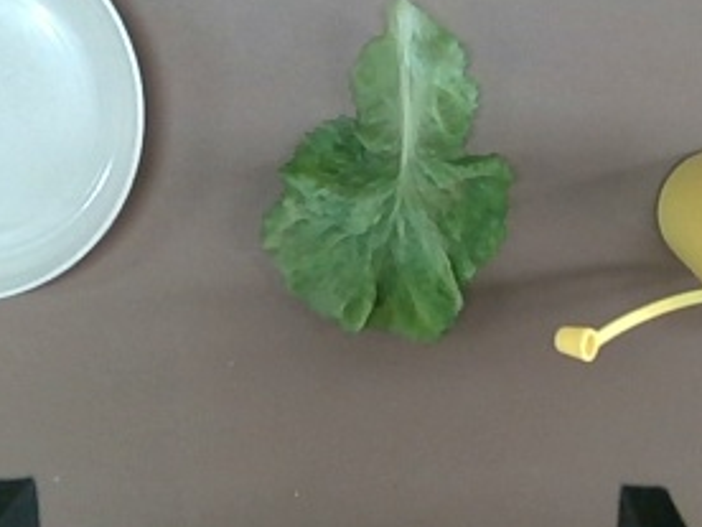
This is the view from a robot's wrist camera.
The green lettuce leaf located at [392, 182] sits 48.9 centimetres from the camera.
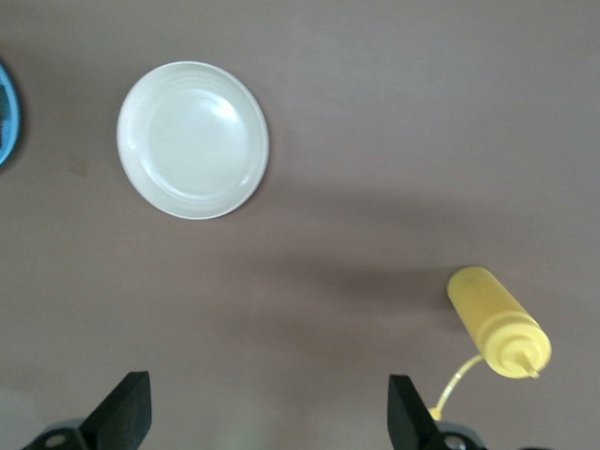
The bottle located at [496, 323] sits 40.2 centimetres from the camera.
